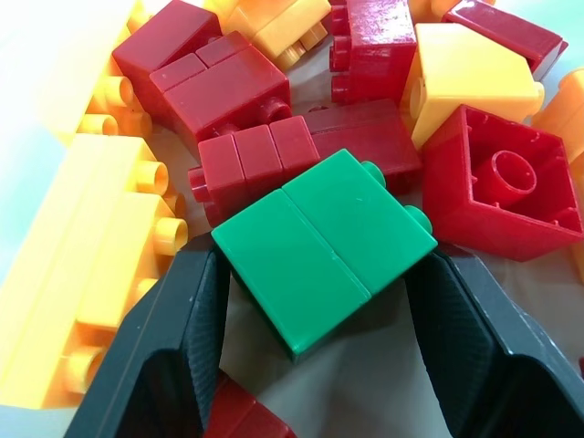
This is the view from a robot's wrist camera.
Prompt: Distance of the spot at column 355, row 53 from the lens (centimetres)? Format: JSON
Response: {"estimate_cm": 10.4}

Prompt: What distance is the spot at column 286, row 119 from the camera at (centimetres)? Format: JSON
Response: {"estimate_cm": 10.8}

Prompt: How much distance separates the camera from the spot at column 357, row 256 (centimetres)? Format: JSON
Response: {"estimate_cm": 7.8}

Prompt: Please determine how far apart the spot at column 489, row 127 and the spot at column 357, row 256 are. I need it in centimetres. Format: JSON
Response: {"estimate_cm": 5.3}

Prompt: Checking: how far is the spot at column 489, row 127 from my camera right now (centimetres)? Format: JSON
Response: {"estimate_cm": 9.5}

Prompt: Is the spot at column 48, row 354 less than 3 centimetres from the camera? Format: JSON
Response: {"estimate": false}

